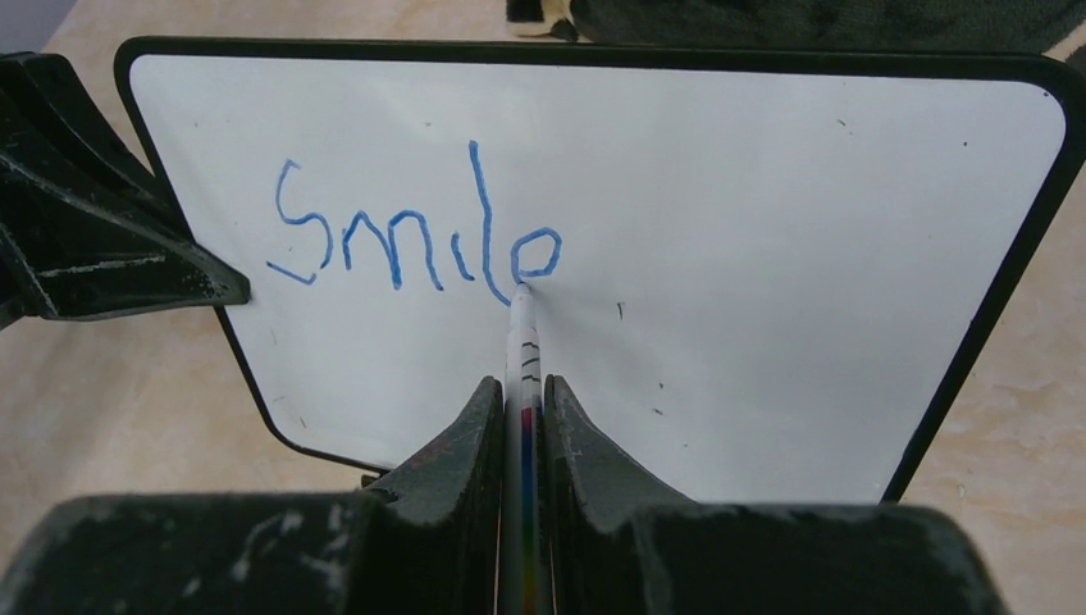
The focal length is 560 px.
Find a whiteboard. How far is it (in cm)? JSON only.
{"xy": [752, 221], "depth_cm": 16.1}
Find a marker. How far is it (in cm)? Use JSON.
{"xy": [525, 554], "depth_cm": 9.4}
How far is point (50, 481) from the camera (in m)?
0.366
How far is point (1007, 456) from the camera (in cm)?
26.6
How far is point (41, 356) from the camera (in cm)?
40.2
